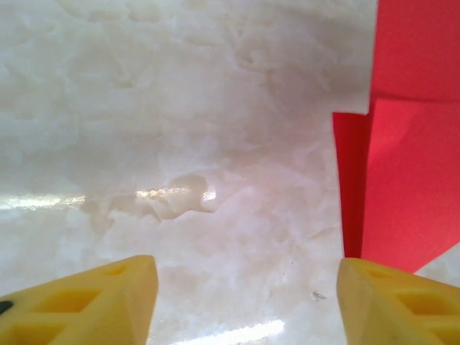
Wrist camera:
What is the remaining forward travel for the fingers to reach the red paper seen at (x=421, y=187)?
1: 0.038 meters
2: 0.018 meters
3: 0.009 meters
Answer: 1
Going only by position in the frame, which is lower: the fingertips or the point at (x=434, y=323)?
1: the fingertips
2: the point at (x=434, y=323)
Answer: 2
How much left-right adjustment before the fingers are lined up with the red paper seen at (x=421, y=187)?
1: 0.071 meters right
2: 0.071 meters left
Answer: 1
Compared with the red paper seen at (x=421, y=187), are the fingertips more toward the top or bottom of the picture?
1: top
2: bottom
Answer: 2
